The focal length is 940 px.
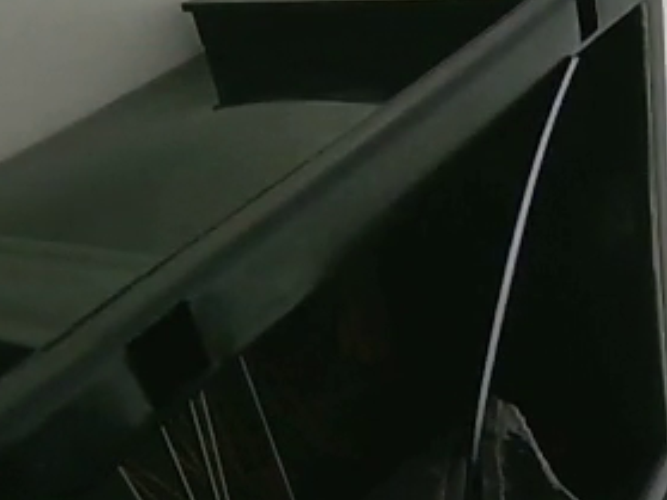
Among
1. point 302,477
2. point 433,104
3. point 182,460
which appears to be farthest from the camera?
point 302,477

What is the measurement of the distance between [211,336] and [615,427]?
142 millimetres

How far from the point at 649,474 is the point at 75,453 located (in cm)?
15.5

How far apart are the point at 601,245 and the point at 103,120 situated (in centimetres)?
9.4

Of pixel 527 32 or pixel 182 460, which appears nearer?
pixel 527 32

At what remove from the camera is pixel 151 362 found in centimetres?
7.8

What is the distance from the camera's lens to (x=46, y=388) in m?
0.072

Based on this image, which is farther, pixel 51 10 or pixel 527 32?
pixel 51 10

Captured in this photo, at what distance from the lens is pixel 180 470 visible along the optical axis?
0.172 m

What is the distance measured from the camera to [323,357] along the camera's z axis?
19.8cm

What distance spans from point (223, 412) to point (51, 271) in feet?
0.314

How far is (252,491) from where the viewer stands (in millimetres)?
185

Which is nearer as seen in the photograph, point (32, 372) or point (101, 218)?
point (32, 372)

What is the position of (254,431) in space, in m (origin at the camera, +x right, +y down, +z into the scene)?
(-0.015, 0.036, 0.185)

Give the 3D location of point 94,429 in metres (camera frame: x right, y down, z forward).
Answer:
(-0.018, 0.014, 0.074)

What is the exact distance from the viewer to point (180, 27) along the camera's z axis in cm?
18.0

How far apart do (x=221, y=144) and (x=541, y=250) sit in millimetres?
81

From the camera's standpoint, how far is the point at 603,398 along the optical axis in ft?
0.651

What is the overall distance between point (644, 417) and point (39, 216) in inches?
5.28

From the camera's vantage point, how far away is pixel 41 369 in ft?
0.241

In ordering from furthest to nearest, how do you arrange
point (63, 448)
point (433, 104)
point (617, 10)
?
point (617, 10)
point (433, 104)
point (63, 448)

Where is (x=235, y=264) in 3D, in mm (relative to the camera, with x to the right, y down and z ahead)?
(-8, 1, 85)

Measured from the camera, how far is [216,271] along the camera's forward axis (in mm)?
84
